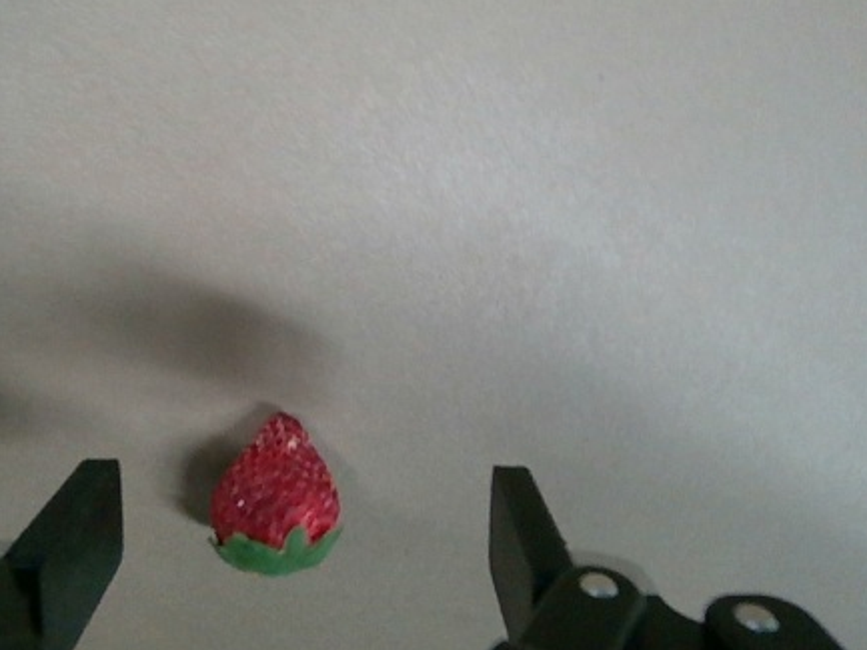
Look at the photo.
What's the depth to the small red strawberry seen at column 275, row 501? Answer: The small red strawberry seen at column 275, row 501 is at a depth of 18.2 cm.
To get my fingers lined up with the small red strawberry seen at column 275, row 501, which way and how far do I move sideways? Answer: The lateral shift required before the jaws line up with the small red strawberry seen at column 275, row 501 is 0.8 cm to the left.
